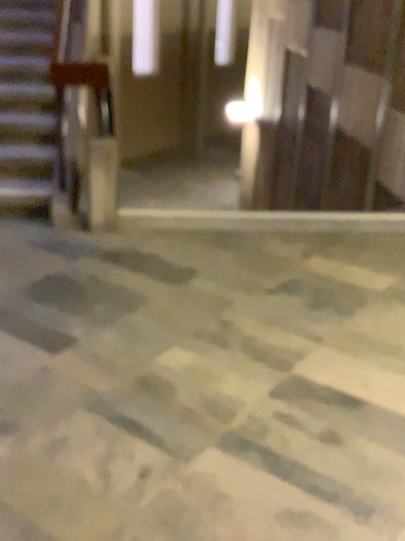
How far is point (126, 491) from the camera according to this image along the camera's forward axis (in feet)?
6.18

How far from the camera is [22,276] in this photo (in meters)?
3.19

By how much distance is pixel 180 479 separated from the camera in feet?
6.37

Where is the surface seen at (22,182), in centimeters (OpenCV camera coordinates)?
(-115, -56, 416)

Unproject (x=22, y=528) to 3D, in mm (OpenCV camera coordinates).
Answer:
(-472, 676, 1737)

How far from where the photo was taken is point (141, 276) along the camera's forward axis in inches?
129

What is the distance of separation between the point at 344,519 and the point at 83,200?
2.43m

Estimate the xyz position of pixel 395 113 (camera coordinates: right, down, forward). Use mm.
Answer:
(1411, -1152, 4849)

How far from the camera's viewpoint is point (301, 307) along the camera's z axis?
119 inches

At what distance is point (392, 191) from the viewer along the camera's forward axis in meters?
4.91

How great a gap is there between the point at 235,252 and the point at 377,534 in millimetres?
2021

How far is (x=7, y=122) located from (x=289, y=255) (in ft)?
7.29

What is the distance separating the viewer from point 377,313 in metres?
3.02

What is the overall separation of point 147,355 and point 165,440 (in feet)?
1.71

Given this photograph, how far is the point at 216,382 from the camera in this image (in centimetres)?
243

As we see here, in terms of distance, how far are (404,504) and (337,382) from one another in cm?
61

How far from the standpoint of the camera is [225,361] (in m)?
2.57

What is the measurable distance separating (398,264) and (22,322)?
1992mm
